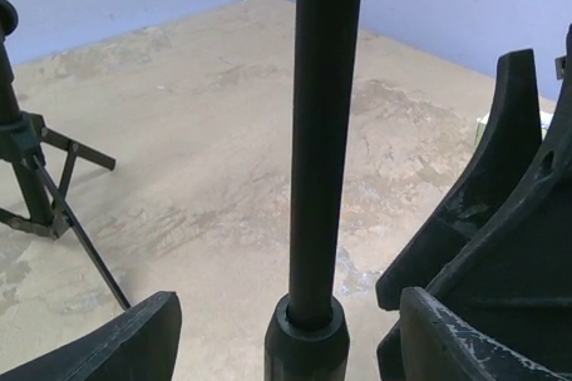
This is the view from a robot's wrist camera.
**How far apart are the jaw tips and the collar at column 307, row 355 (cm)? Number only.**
1.7

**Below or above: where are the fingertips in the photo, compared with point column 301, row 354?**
above

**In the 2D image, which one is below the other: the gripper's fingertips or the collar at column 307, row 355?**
the collar at column 307, row 355

